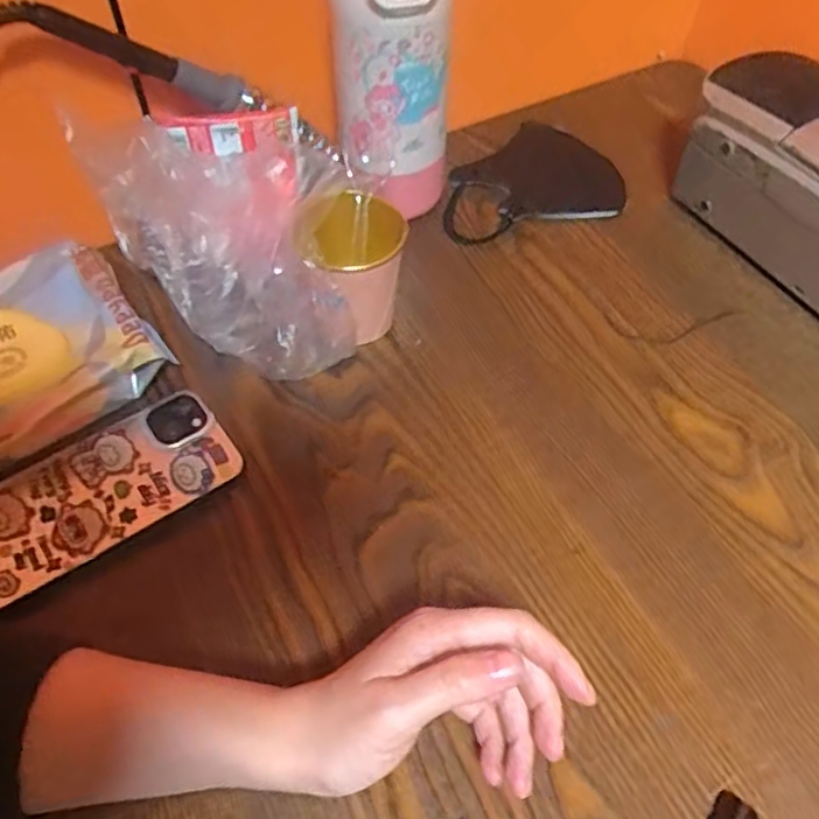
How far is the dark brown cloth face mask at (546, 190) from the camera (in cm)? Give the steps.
Edges: (442, 217), (624, 180)
True size: about 13.8 cm
Size in pixels = sqrt((624 - 442)^2 + (217 - 180)^2) = 186 px
Focal length: about 760 px
Depth = focal length * true size / size in pixels = 760 * 13.8 / 186 = 56.4 cm
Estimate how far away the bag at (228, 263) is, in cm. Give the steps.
Edges: (66, 117), (354, 350)
True size: about 23.0 cm
Size in pixels = sqrt((354 - 66)^2 + (350 - 117)^2) = 370 px
Depth = focal length * true size / size in pixels = 760 * 23.0 / 370 = 47.2 cm
